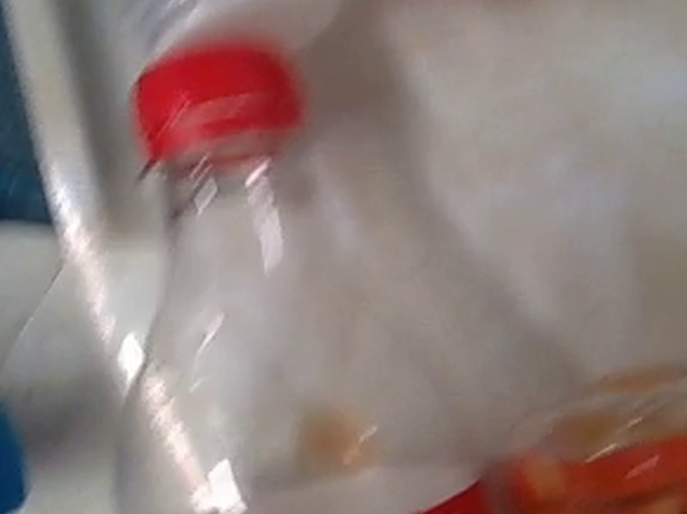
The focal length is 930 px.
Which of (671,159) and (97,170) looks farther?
(97,170)

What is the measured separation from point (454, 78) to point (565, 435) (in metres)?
0.082

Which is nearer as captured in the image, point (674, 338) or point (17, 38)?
point (674, 338)

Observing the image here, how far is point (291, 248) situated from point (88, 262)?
5.1cm

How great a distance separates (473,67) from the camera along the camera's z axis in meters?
0.189

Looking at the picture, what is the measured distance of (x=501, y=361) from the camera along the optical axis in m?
0.186

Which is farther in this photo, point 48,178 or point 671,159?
point 48,178

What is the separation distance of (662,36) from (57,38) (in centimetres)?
13.0

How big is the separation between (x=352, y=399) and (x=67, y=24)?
0.106 metres

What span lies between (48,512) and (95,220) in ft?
0.216

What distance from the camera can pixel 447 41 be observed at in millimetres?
191

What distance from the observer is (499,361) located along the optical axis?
7.32 inches

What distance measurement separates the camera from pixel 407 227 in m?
0.191

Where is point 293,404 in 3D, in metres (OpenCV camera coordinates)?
(-0.010, 0.031, 0.194)

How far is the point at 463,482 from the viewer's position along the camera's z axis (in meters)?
0.147

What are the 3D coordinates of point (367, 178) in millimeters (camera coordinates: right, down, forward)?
(5, -16, 193)

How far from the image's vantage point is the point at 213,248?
17.4cm

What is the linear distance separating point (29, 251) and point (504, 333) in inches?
3.78

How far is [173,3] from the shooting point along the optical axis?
0.158m

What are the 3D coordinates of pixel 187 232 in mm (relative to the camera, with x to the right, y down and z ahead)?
(-29, -5, 171)

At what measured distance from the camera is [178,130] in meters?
0.160
